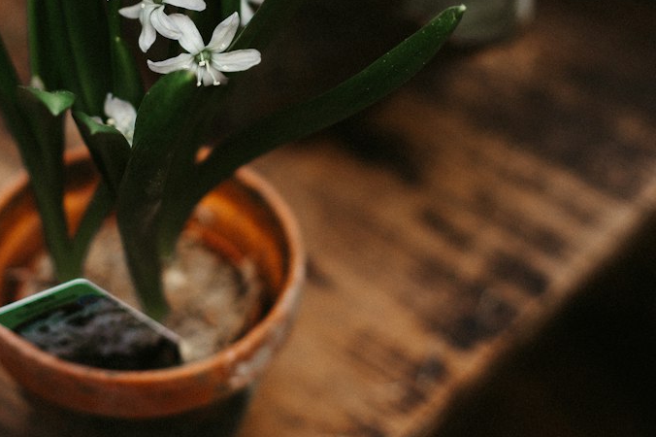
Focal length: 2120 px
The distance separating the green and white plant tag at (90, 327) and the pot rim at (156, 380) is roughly 1.0 inches.
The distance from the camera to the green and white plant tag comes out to 25.7 inches.
